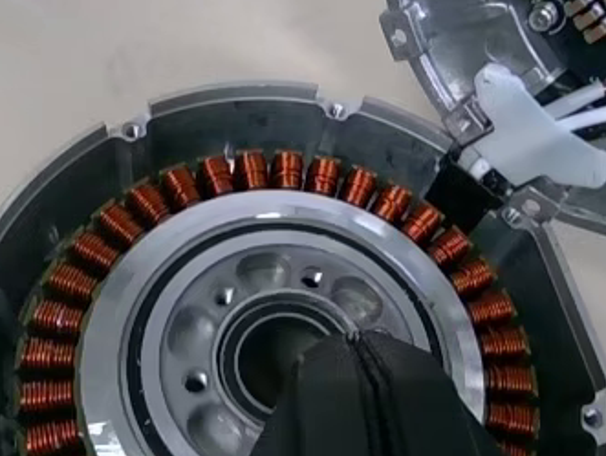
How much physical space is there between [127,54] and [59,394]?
83 mm

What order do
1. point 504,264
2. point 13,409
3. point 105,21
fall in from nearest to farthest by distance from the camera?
point 13,409 → point 504,264 → point 105,21

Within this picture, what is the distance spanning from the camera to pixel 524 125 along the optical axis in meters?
0.111

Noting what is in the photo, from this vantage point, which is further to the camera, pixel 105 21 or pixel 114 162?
pixel 105 21

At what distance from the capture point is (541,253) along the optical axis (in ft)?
0.381

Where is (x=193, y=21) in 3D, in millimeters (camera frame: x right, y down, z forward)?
(-24, -46, 162)

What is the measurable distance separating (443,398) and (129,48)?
0.368ft

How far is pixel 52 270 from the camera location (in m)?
0.106

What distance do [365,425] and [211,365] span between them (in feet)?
0.121

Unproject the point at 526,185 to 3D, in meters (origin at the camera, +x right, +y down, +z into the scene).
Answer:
(0.035, -0.006, 0.116)

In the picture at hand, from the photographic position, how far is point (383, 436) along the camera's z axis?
0.069m

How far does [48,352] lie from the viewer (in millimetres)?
99

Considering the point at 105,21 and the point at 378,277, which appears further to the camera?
the point at 105,21

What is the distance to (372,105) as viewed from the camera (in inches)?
4.83

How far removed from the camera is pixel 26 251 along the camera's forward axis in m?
0.105

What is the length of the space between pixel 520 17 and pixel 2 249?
0.081m

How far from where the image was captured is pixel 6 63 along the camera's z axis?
0.148 metres

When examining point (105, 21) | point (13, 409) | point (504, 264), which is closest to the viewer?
point (13, 409)

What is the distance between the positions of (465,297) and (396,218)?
1.7 centimetres

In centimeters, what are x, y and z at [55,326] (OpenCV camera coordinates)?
(-3.5, 1.4, 10.1)

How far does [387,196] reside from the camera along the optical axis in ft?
0.404

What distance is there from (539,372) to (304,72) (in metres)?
0.082

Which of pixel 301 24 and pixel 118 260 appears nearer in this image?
pixel 118 260
